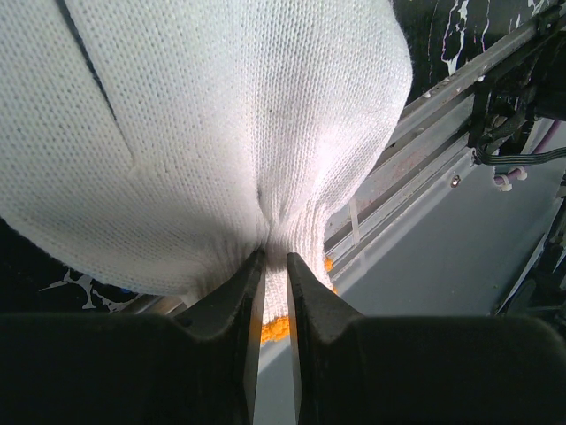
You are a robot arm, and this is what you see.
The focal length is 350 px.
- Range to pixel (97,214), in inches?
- 3.6 inches
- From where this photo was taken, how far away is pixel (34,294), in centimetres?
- 10.3 centimetres
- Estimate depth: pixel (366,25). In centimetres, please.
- 10.9 centimetres
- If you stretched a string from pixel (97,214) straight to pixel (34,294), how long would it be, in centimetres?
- 3.7 centimetres
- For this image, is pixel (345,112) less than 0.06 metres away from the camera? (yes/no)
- no
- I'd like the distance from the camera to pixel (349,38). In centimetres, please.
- 10.9 centimetres
